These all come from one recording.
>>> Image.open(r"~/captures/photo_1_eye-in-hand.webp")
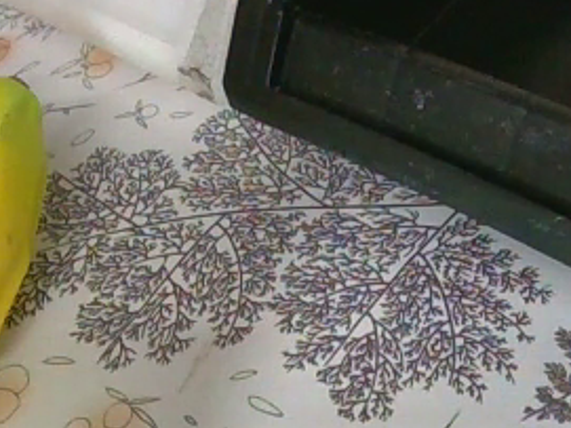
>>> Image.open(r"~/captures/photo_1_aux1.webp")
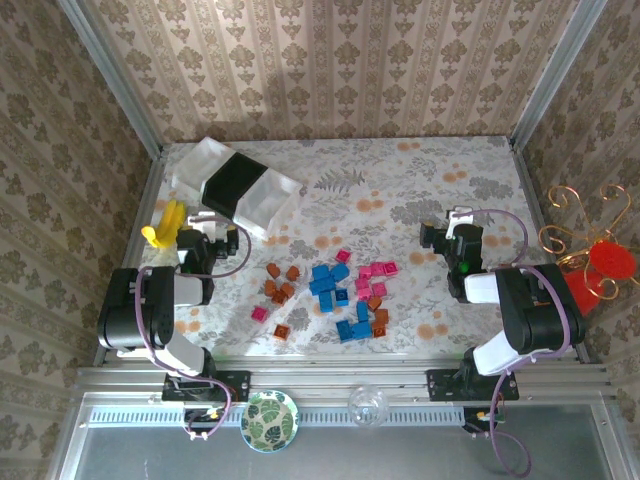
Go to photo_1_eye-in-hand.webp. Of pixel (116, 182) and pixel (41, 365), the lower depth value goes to pixel (41, 365).
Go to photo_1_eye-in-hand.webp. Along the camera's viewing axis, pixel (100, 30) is 9 inches out.
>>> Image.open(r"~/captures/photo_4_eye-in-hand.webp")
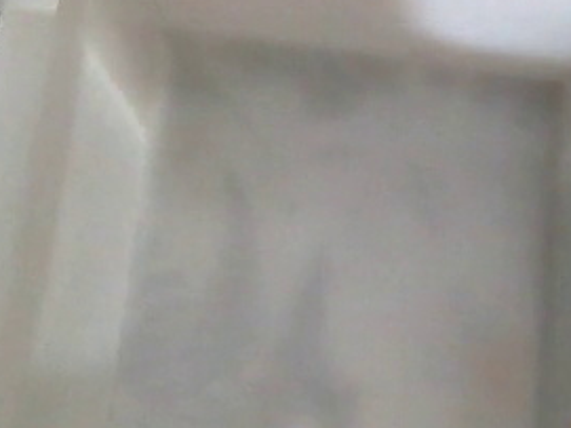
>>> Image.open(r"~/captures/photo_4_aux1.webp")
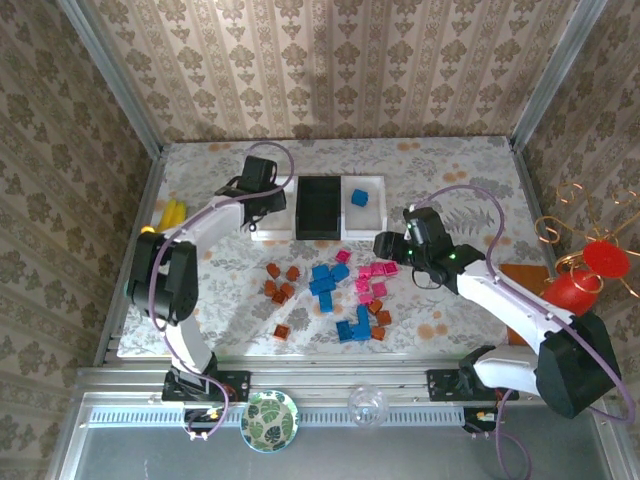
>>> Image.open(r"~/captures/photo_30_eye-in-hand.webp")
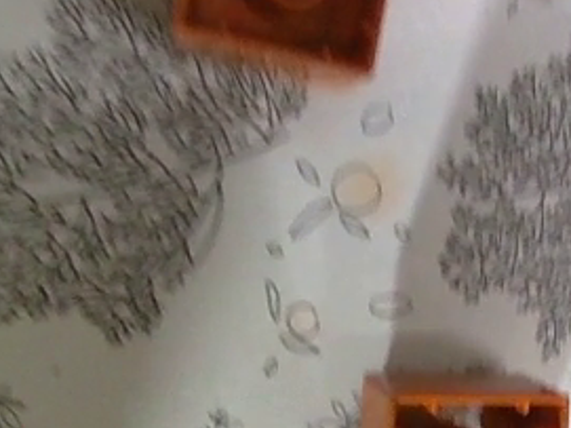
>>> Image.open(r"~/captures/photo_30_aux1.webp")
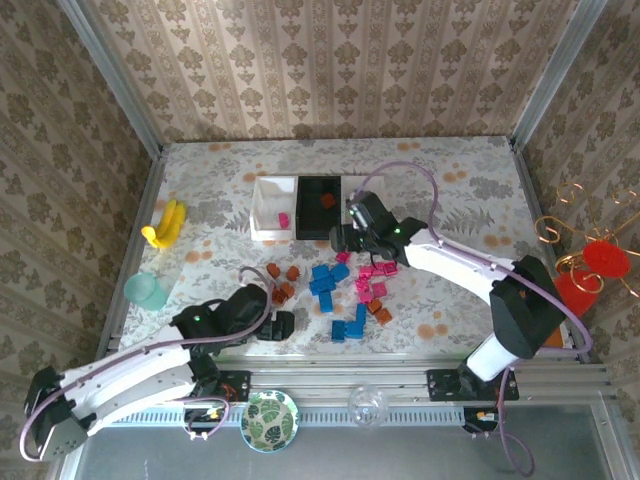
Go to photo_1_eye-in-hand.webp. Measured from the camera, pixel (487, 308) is 7 inches away.
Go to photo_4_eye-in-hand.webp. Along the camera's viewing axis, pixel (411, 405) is 7 inches out.
